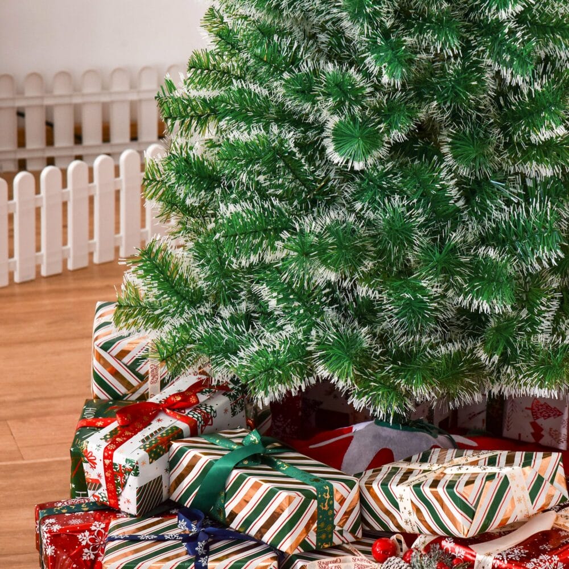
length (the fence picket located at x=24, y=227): 0.3m.
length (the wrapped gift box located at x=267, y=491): 0.3m.
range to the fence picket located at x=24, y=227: 3.5m.
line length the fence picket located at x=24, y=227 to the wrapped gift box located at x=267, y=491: 1.8m.
